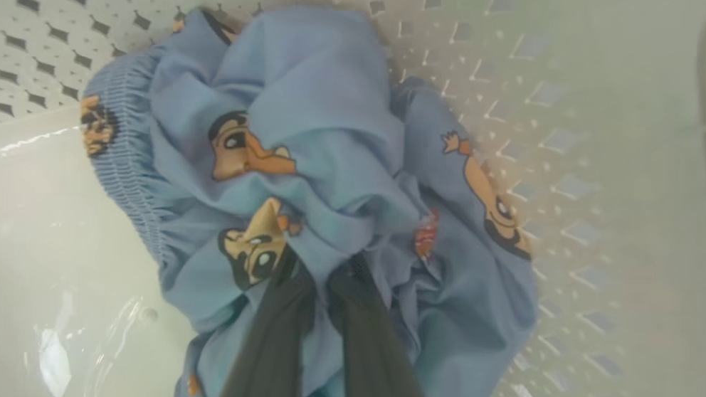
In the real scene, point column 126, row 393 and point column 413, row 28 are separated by 19.7 cm, point to point.
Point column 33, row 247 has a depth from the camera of 12.9 cm.
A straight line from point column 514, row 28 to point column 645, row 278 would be 14.1 cm long.
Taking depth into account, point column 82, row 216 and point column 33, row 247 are 2.1 cm apart.
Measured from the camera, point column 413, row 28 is 14.9 cm away.
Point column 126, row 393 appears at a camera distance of 14.2 cm.
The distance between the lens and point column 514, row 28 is 16.0 cm.
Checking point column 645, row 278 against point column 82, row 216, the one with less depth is point column 82, row 216.
